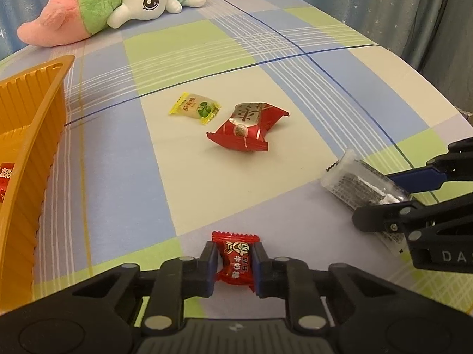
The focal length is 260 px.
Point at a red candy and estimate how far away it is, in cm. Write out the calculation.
Position in the image: (243, 132)
Edge pixels: (232, 149), (261, 102)
Span in the image = sqrt((261 - 232)^2 + (149 - 102)^2) = 55 px
True span ≈ 4.6 cm
Distance from the camera = focal length * true span / span in the image = 260 * 4.6 / 55 = 21.7 cm
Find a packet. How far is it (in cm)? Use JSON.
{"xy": [194, 106], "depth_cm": 24.8}
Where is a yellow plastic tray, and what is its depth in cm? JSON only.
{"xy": [13, 122], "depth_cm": 23.8}
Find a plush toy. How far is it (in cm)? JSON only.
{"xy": [78, 8], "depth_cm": 30.2}
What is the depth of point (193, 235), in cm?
18.1
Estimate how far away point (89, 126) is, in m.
0.246
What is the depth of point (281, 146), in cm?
22.6
